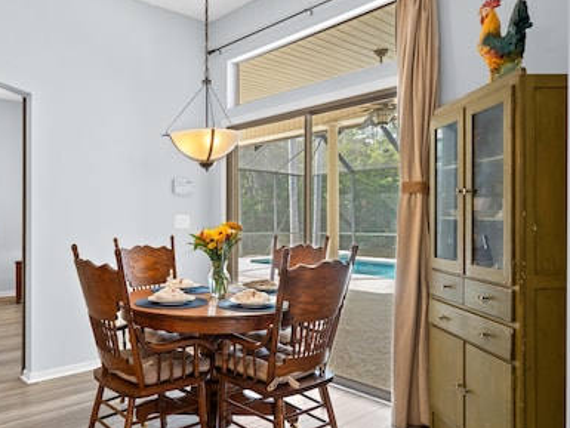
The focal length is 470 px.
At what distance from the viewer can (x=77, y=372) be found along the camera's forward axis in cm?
367

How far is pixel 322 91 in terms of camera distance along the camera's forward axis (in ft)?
12.3

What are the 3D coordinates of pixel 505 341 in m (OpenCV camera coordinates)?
(0.92, 0.54, 2.15)

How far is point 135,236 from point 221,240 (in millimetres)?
1940

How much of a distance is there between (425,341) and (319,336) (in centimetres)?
94

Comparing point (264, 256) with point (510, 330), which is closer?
point (510, 330)

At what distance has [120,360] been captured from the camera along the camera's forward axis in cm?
217

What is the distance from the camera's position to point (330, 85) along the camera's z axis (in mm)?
3699

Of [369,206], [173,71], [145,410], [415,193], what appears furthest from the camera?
[173,71]

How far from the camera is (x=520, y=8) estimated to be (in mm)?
2298

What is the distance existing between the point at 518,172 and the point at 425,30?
1.32 m

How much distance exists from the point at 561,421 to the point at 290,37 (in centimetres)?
324

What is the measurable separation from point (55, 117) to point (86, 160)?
1.39ft

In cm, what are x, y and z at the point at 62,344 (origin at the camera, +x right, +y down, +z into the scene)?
(-183, 107, 364)

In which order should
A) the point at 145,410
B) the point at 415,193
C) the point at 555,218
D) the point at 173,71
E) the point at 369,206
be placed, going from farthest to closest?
the point at 173,71
the point at 369,206
the point at 415,193
the point at 145,410
the point at 555,218

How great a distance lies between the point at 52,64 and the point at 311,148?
2222 mm

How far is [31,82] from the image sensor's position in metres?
3.47

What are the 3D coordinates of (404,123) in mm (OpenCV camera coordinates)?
(731, -564, 3083)

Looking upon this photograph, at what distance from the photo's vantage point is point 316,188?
3912mm

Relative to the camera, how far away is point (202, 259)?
184 inches

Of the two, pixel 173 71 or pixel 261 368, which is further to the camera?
pixel 173 71

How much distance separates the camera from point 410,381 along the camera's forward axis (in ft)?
9.85

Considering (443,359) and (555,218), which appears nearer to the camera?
(555,218)
